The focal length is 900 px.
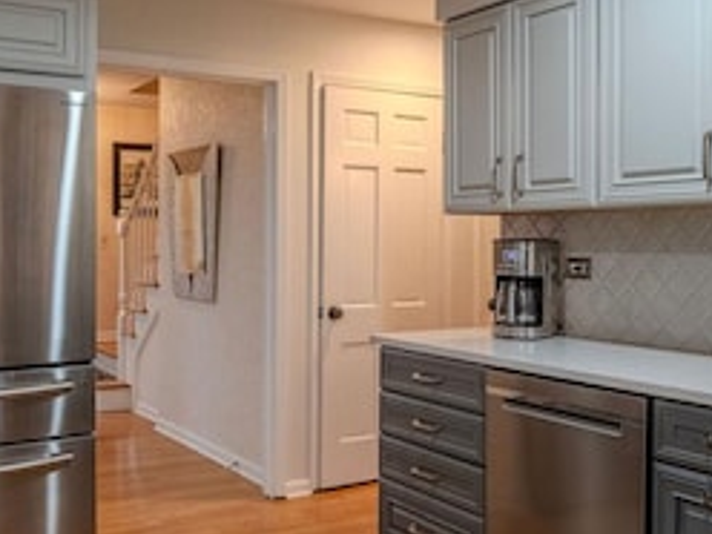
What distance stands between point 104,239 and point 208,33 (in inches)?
165

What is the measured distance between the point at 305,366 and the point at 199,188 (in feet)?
4.56

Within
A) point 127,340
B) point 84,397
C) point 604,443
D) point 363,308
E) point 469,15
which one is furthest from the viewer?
point 127,340

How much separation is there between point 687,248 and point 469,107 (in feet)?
3.17

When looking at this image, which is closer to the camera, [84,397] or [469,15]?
[84,397]

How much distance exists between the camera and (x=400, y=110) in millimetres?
4706

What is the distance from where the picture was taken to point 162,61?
397 cm

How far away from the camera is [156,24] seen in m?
3.99

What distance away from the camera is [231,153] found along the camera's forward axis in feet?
16.3

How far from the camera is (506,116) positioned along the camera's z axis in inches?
131

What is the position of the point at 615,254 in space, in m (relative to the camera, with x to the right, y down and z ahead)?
(0.93, -0.05, 3.34)

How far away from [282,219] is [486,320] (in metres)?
1.42

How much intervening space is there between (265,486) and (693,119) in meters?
2.73

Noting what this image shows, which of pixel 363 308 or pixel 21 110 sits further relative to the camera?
pixel 363 308

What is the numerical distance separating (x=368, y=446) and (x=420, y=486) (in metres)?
1.44

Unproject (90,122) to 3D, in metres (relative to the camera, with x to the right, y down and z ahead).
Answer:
(-0.89, -0.49, 2.93)

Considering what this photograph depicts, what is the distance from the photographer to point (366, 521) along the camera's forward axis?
13.5ft

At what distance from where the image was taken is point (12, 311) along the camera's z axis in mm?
2801

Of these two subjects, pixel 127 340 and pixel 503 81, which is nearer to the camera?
pixel 503 81

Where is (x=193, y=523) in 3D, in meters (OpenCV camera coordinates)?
(-0.73, 1.14, 3.99)

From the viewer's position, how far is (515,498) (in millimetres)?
2834

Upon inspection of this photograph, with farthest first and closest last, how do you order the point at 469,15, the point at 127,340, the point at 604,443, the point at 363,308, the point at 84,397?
the point at 127,340, the point at 363,308, the point at 469,15, the point at 84,397, the point at 604,443

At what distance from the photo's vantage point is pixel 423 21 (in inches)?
187
